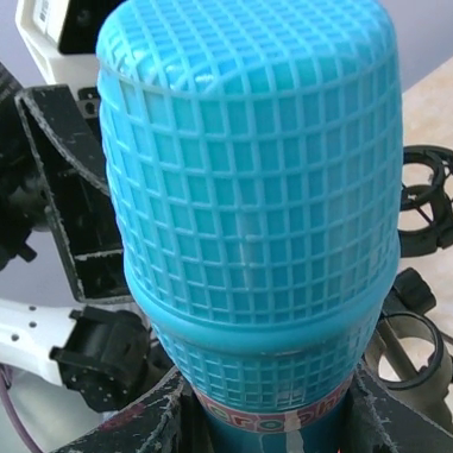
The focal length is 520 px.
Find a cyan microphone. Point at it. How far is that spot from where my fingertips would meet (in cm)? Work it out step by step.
Where the fingertips would meet: at (279, 360), depth ≈ 14.9 cm
Cyan microphone: at (249, 86), depth ≈ 5.8 cm
Forward = object depth - fingertip depth = 5.8 - 14.9 = -9.1 cm
Right of the fingertips ≈ -0.1 cm
Down from the fingertips ≈ -4.3 cm
Straight-line distance = √(forward² + right² + down²) = √((-9.1)² + (-0.1)² + (-4.3)²) = 10.1 cm
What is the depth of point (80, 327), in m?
0.500
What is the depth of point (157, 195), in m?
0.067
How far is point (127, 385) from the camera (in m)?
0.503
